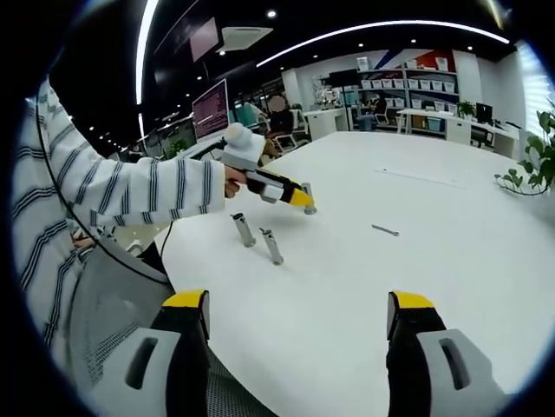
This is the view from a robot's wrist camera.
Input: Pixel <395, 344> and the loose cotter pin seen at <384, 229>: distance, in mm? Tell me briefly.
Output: My estimate is 235 millimetres.
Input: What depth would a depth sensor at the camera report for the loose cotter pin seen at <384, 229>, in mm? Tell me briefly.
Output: Roughly 295 millimetres from the viewpoint.
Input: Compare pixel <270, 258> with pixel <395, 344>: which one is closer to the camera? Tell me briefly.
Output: Should be pixel <395, 344>.
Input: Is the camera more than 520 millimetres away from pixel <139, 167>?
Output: no
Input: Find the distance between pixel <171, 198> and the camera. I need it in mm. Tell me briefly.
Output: 254 millimetres.
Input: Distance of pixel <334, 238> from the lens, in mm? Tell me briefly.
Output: I'd say 309 millimetres.
